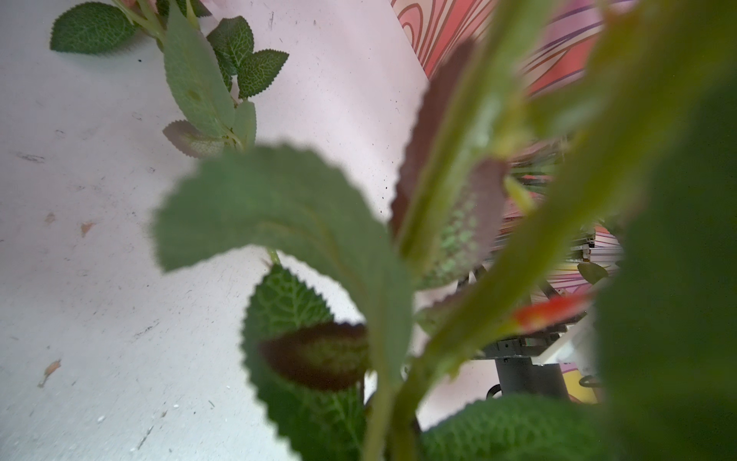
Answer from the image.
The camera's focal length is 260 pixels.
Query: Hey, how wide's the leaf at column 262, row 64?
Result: about 3.4 centimeters
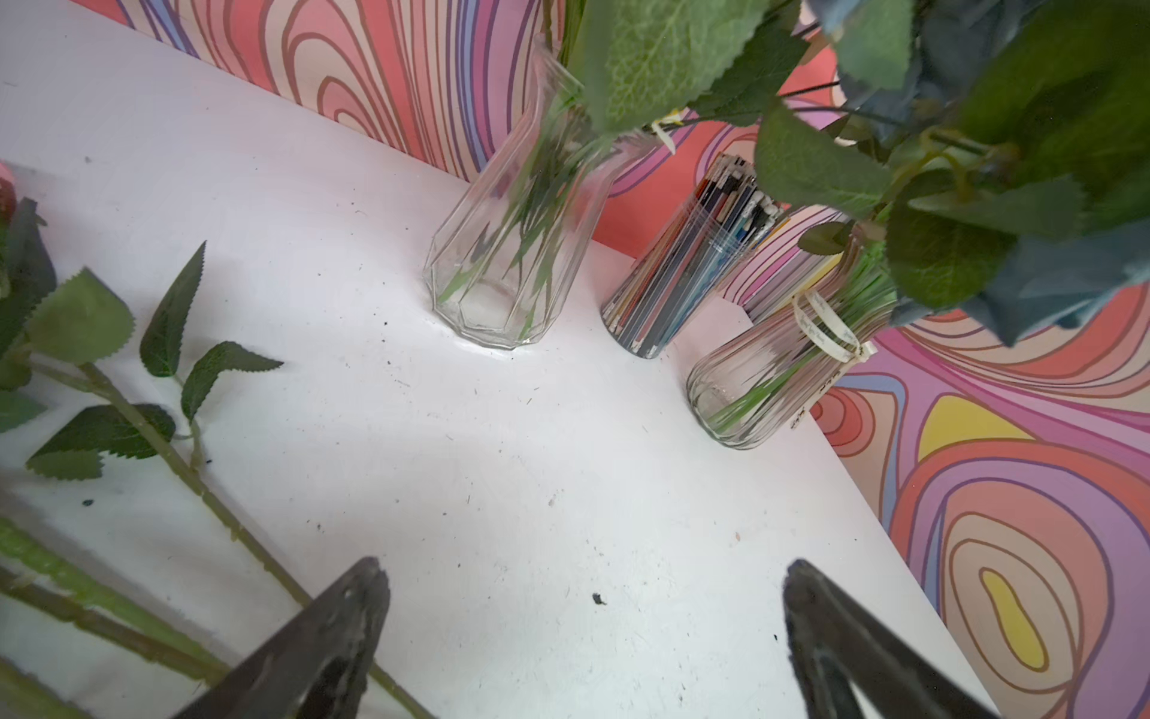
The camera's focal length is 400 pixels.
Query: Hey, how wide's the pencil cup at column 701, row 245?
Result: about 7.1 centimeters
